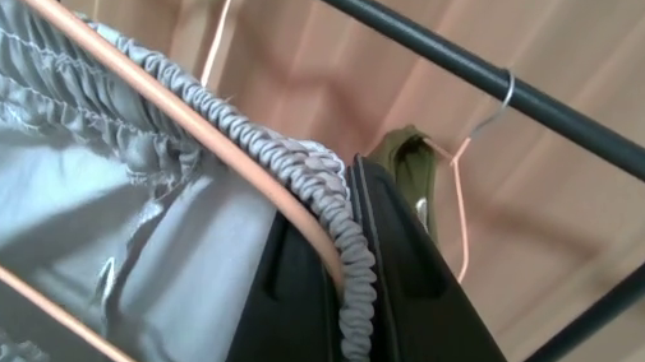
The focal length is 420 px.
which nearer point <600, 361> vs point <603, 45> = point <603, 45>
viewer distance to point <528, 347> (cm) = 72.4
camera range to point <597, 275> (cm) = 61.1
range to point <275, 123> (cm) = 64.9
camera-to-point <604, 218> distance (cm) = 55.9
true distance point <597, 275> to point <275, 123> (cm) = 52.4
